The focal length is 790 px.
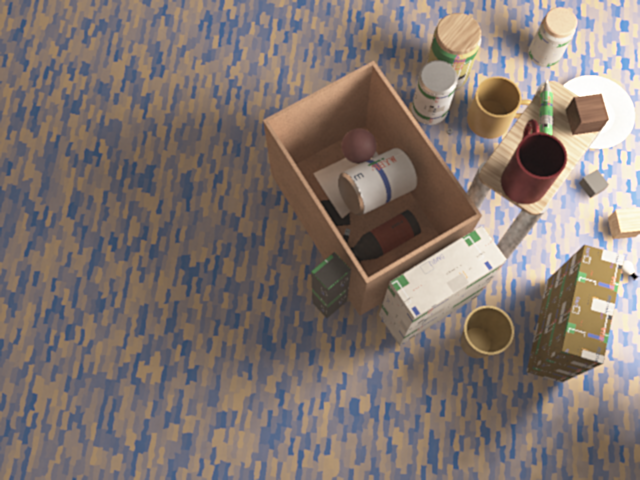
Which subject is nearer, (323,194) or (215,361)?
(215,361)

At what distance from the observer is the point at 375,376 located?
51.70 inches

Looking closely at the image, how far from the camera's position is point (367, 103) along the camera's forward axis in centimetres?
136.3

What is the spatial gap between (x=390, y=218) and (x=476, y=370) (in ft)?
0.980

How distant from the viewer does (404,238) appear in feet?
4.414

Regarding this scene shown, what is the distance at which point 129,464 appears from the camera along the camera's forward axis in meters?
1.271

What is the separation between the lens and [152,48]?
1502 millimetres

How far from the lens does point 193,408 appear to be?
4.257 feet

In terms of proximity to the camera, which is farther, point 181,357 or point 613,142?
point 613,142

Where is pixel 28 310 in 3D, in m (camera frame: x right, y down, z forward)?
(-0.495, 0.120, 1.348)

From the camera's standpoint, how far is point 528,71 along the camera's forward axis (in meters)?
1.486

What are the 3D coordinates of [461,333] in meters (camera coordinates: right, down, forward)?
(0.238, 0.157, 1.335)

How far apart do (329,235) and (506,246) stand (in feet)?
1.007

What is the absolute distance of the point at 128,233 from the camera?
1.389 m

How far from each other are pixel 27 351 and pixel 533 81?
1022 mm

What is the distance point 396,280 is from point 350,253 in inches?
3.03

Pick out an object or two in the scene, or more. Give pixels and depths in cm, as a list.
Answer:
- can [377, 181]: 123.4 cm
- mug [495, 102]: 146.2 cm

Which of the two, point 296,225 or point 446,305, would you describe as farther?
point 296,225
